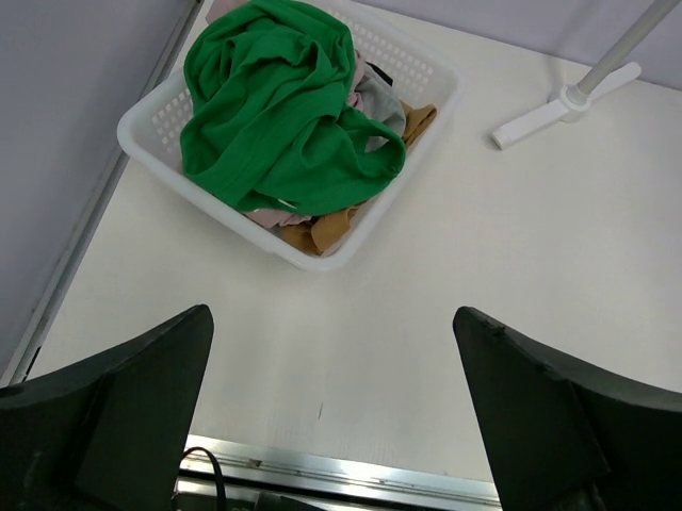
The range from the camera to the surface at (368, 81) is 0.47 metres.
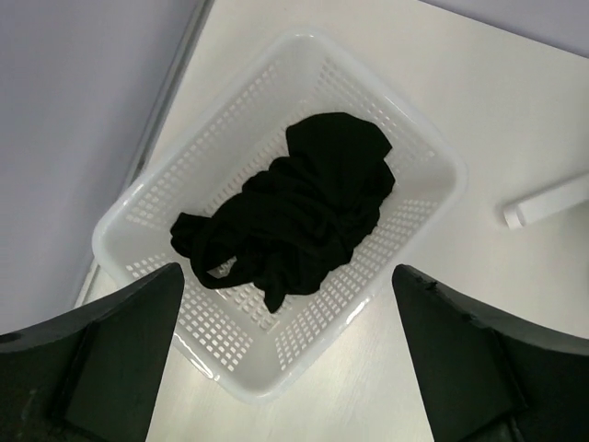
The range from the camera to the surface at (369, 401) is 0.47 metres.
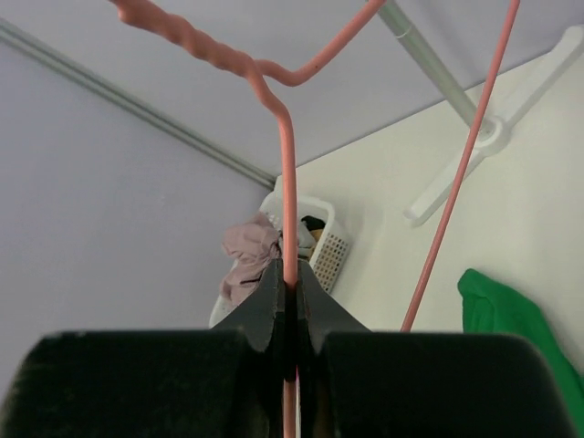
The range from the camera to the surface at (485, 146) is 0.54 metres.
